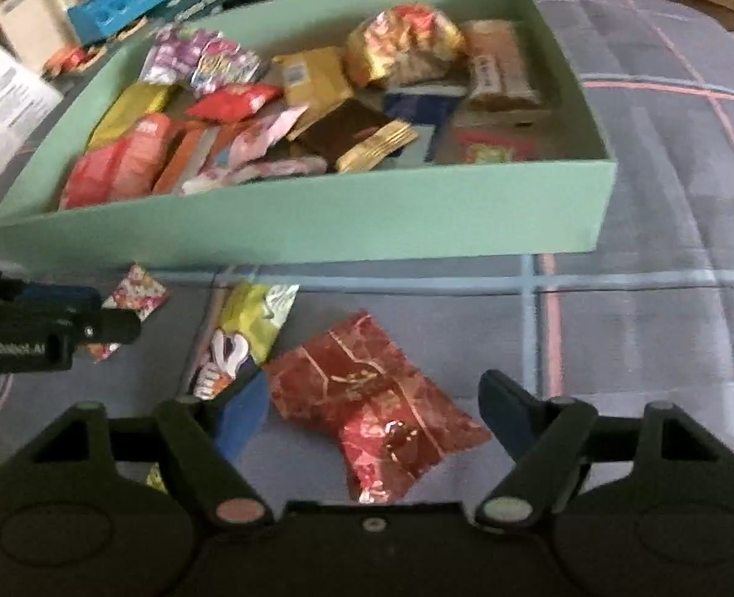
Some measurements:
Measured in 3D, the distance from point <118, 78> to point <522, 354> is 42.4 centimetres.
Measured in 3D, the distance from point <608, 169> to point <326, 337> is 13.9 centimetres.
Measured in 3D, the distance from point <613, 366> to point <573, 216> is 6.7 centimetres.
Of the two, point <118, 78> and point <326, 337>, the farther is point <118, 78>.
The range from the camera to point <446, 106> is 25.4 centimetres.
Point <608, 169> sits 15.8 centimetres from the camera.
